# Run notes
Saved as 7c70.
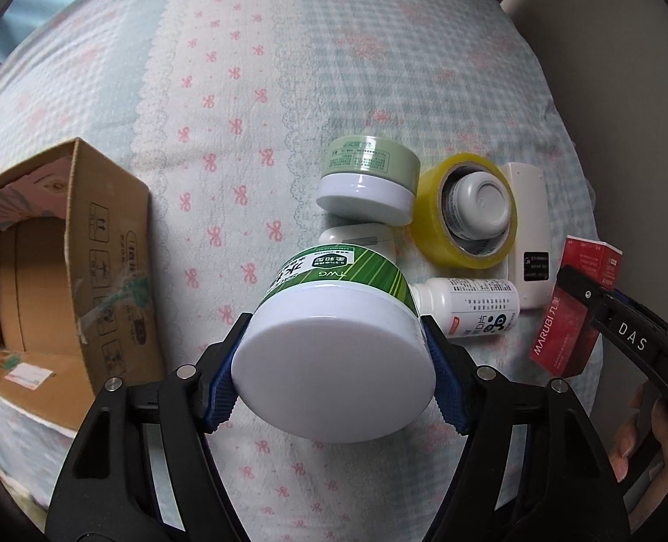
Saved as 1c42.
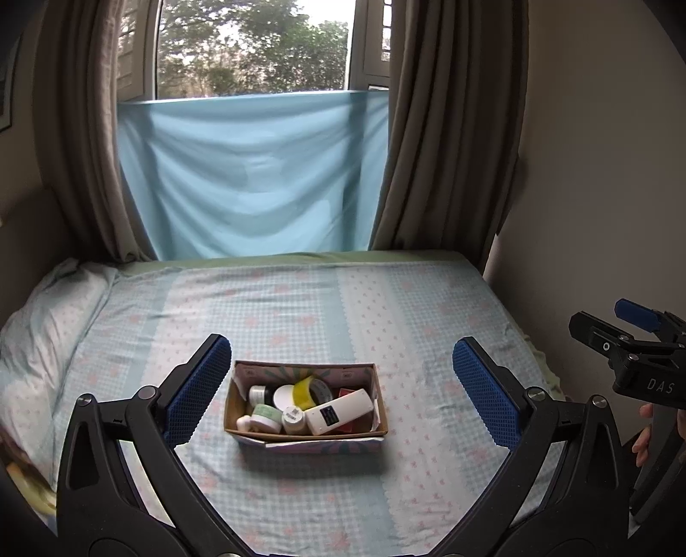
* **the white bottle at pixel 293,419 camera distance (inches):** 17.0
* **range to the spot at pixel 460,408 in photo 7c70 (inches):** 2.6
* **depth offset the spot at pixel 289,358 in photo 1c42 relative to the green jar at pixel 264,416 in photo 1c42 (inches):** 7.9
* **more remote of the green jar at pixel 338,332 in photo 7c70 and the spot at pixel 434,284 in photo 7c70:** spot at pixel 434,284 in photo 7c70
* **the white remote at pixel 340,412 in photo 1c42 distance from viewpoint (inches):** 18.8
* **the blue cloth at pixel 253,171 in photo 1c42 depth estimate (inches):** 40.5
